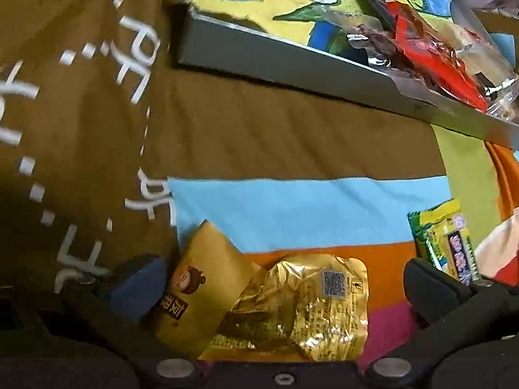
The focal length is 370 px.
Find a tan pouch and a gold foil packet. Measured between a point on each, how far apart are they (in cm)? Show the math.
Tan pouch: pixel (206, 277), depth ~ 14.0 cm
Gold foil packet: pixel (305, 307), depth ~ 15.3 cm
Offset across the image ~ 4.3 cm
Depth offset = 15.3 - 14.0 = 1.3 cm
Straight-line distance = sqrt(offset across the image**2 + depth offset**2) = sqrt(4.3**2 + 1.3**2) = 4.5 cm
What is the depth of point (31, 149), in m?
0.094
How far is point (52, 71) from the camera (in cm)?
10.4
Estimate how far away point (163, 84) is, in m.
0.197
